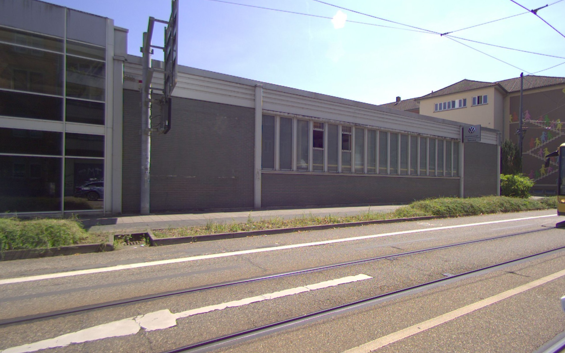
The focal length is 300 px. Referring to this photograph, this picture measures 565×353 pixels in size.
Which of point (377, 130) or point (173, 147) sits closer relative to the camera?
point (173, 147)

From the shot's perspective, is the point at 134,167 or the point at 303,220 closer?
the point at 303,220

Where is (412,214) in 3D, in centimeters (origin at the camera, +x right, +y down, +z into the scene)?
(535, 151, 1230)

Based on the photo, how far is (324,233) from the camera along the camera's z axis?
8.55 metres

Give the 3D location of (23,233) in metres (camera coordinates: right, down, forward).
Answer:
(-5.25, 1.10, 6.10)

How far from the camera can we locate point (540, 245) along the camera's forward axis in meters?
7.07

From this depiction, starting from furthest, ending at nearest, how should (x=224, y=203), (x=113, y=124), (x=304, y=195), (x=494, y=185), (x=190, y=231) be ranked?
(x=494, y=185) → (x=304, y=195) → (x=224, y=203) → (x=113, y=124) → (x=190, y=231)

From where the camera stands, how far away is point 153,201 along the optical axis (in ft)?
39.4

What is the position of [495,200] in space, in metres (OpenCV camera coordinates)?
(11.49, 1.23, 16.12)

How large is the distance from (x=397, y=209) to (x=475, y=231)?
410 centimetres

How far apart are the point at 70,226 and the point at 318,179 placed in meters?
11.7

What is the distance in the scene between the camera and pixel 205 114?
1309 cm

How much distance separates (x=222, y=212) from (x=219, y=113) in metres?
4.34

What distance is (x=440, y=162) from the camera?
22336 mm

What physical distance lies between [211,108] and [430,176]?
16.4 meters

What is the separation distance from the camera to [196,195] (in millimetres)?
12905

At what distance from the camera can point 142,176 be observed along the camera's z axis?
11.3 meters

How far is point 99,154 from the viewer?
1115 cm

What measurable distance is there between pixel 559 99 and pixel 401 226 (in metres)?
44.9

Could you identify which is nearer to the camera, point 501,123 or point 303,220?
point 303,220

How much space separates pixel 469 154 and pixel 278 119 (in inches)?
711

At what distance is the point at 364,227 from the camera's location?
9.61 meters

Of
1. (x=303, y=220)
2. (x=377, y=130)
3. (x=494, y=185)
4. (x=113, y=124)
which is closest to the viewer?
(x=303, y=220)
